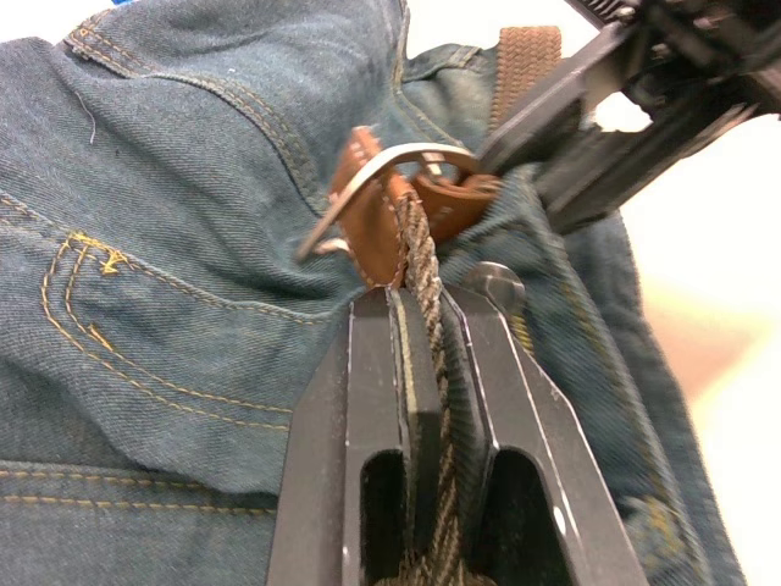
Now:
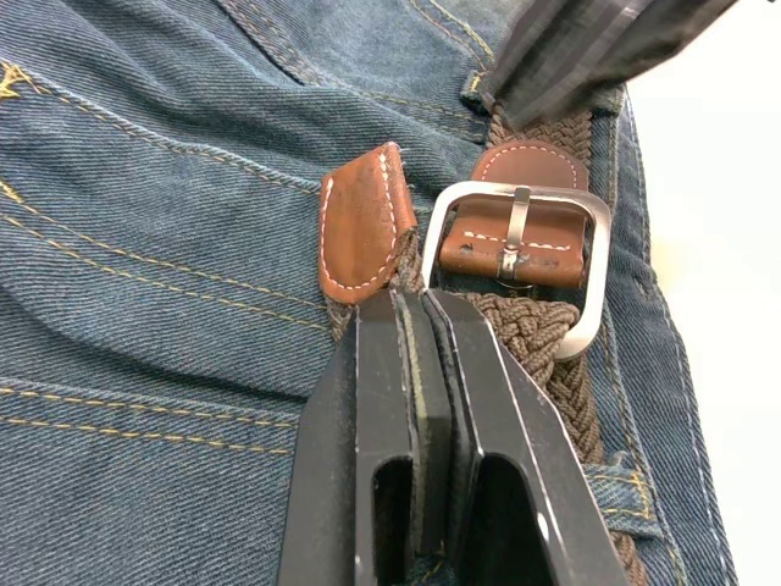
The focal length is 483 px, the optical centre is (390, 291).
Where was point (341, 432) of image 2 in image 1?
on the gripper
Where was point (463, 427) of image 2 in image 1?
on the gripper
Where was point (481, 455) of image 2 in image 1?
on the gripper
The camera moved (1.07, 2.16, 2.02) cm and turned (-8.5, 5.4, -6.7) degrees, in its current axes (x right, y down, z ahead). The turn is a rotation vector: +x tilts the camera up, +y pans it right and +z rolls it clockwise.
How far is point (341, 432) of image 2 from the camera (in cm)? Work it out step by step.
Match in image 1: it moves with the camera, so can't triangulate
Depth by eye ≈ 5.9 cm
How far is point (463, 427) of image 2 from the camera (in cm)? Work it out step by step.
Match in image 1: it moves with the camera, so can't triangulate
Depth by eye ≈ 6.1 cm
